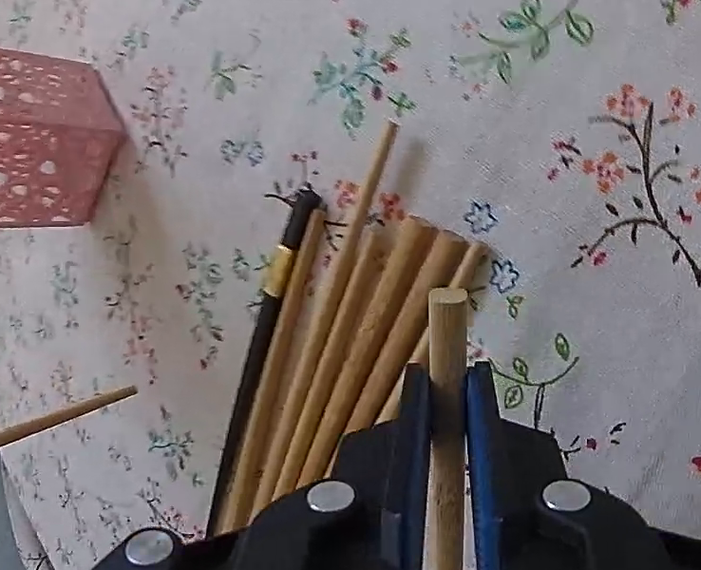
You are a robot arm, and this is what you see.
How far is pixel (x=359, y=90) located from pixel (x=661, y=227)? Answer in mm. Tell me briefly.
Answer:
Taking depth into account, pixel (x=359, y=90) and pixel (x=661, y=227) are 110 millimeters apart.
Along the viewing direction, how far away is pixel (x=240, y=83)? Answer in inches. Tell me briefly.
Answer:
Pixel (x=240, y=83) has a depth from the camera of 9.0 inches.
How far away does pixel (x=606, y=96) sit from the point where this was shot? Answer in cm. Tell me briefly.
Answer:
Along the camera's viewing axis, pixel (x=606, y=96) is 14.4 centimeters out.
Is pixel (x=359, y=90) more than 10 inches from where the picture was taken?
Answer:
No
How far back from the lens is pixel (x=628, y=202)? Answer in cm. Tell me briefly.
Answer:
The z-distance from the camera to pixel (x=628, y=202) is 14.3 centimeters.
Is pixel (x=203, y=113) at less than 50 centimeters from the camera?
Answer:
Yes
